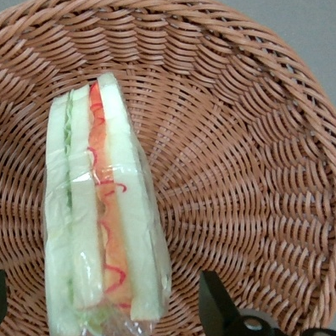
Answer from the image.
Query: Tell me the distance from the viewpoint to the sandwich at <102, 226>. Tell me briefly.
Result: Close to 14.4 centimeters.
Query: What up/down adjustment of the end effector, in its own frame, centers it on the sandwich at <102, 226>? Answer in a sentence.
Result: That's 3.1 centimeters up, gripper frame.
